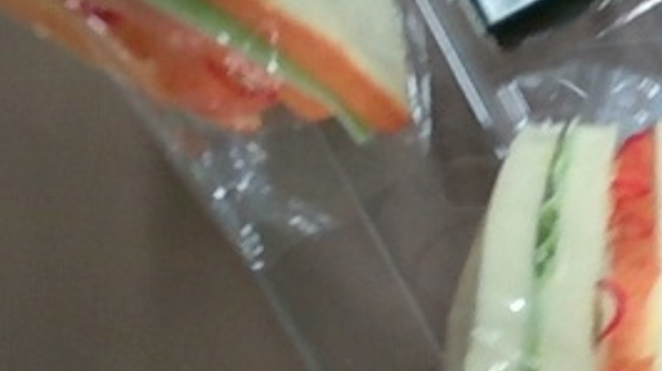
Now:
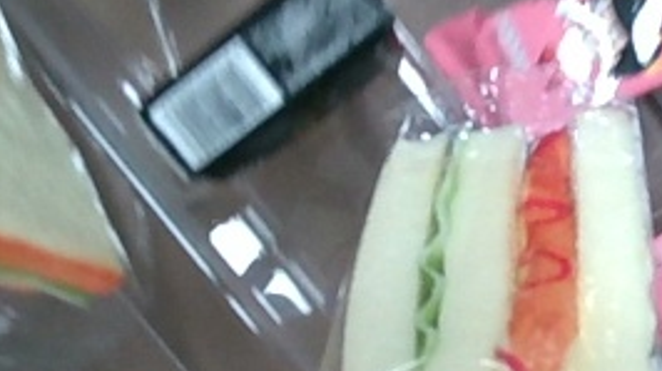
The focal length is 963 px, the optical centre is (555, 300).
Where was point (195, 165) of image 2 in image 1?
[492, 17]
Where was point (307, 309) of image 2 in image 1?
hidden
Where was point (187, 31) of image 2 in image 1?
out of view
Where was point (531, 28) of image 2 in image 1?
out of view
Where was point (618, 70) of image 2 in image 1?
out of view
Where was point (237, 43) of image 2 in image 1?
out of view
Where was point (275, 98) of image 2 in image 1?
out of view
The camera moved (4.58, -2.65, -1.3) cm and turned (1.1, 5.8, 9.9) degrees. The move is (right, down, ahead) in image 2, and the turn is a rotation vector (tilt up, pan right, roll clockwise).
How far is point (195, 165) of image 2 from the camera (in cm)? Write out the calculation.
Same point in image 1: (492, 17)
Lens distortion: small
Without the rotation = (492, 17) rotated by (-1.1, -5.8, -9.9) degrees = (347, 57)
Parallax in x = 347 - 195 = 152 px
Pixels from centre = 347 - 555 = -208 px
Depth = (focal length * move right - pixels from centre * move ahead) / parallax = (963 * 4.58 - (-208) * (-1.3)) / 152 = (4410.54 - 270.4) / 152 = 4140.14 / 152 = 27.2 cm
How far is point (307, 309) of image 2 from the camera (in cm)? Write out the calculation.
Same point in image 1: hidden, so can't triangulate
Depth by eye ≈ 40.6 cm
